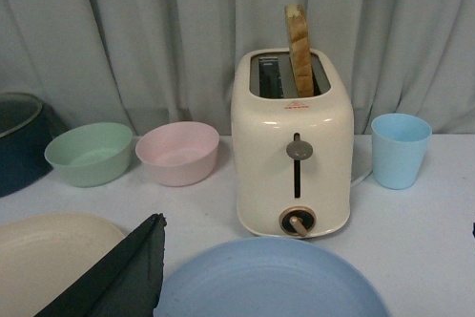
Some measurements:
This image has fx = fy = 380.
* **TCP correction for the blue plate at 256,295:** 26 mm left; 252 mm down.
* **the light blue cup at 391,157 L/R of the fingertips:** Right.
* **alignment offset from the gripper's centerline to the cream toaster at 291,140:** 7 mm right; 118 mm down.
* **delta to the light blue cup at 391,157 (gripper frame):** 139 mm right; 200 mm down; 324 mm forward.
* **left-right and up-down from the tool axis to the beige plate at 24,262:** 280 mm left; 258 mm down.
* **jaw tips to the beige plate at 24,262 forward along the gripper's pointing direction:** 205 mm.
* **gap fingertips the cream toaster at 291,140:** 259 mm.
